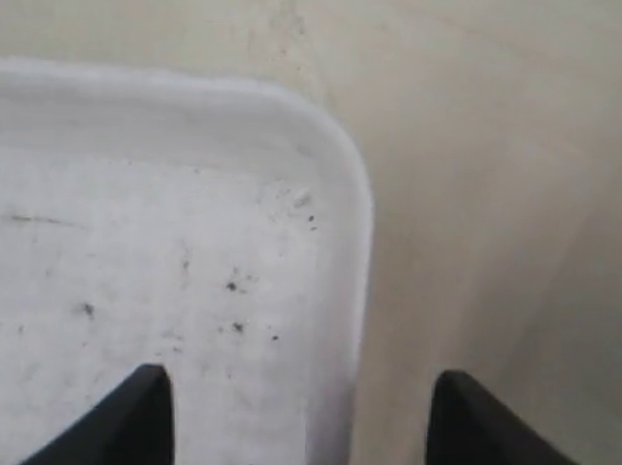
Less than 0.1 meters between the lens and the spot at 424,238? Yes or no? no
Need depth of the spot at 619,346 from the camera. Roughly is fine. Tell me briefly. 0.18 meters or so.
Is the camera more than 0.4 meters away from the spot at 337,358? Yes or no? no
